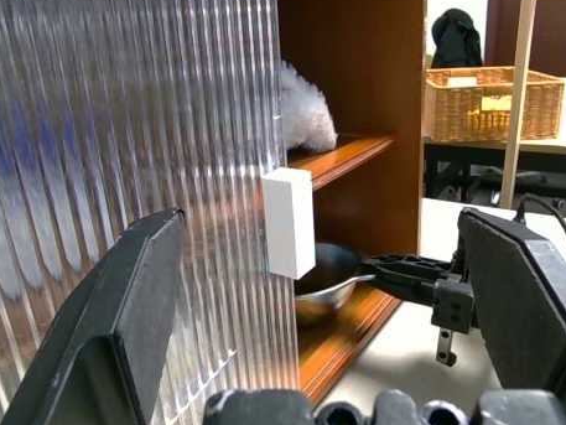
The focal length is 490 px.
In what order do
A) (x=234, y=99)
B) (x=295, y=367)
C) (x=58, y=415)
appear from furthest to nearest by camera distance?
(x=295, y=367)
(x=234, y=99)
(x=58, y=415)

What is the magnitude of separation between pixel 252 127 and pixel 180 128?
1.98 inches

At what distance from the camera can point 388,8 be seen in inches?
17.07

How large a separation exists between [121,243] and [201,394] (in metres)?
0.191

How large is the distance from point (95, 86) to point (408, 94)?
331mm

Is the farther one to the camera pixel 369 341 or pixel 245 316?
pixel 369 341

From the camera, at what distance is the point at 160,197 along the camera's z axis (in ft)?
0.707

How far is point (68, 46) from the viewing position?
0.561ft

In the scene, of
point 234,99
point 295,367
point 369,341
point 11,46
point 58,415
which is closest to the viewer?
point 58,415

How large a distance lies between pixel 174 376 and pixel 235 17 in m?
0.177

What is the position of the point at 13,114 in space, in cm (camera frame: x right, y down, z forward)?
(-8.8, -3.2, 15.9)

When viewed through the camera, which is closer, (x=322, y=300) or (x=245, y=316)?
(x=245, y=316)

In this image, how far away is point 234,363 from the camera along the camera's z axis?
0.275 meters

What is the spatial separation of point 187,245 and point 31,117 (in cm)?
9.3

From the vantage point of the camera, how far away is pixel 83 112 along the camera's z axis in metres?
0.179

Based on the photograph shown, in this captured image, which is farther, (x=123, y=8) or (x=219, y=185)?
(x=219, y=185)

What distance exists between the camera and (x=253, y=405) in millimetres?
62

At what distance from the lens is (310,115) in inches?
15.40

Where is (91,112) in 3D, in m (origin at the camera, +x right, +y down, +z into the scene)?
(-0.071, -0.037, 0.182)

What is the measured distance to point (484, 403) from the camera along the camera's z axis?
6.2cm

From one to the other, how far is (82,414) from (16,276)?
4.69 inches

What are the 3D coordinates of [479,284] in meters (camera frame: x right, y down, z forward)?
(0.041, 0.015, 0.102)

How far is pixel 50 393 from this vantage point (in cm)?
6.4
